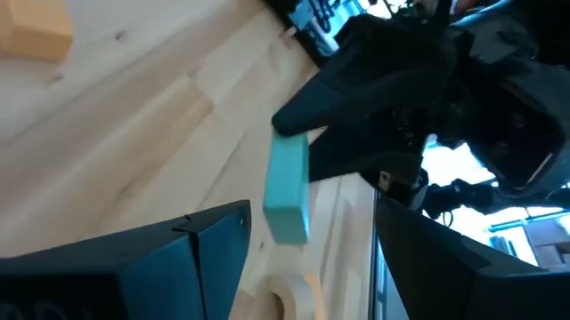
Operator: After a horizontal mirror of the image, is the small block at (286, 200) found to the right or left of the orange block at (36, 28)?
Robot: left
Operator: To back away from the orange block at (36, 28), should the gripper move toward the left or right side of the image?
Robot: right
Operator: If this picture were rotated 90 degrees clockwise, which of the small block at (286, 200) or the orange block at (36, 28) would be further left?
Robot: the small block
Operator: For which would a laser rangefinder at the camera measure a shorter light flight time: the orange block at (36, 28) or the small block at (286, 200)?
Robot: the small block
